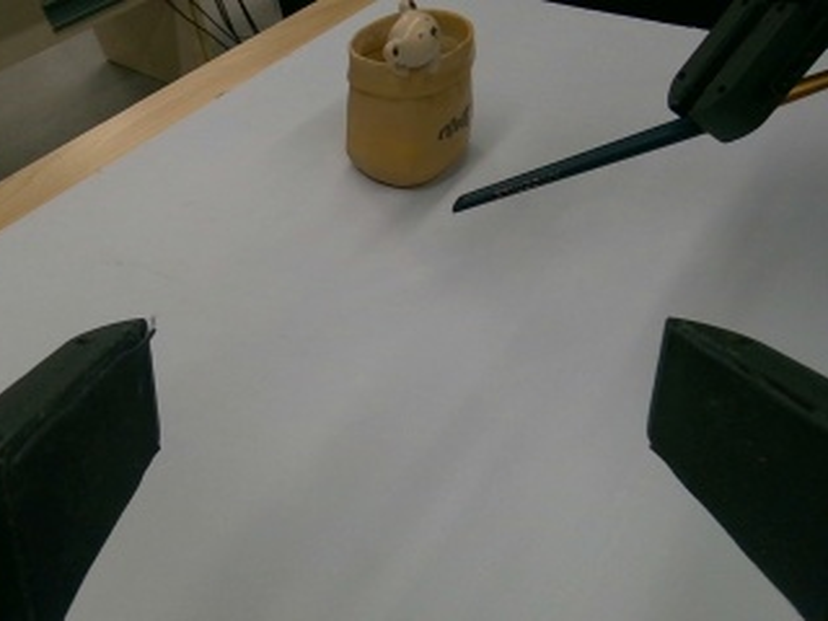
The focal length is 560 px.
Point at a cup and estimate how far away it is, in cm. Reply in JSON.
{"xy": [410, 109], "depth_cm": 31.5}
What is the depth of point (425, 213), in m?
0.34
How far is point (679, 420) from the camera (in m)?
0.09
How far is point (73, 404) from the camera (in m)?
0.07
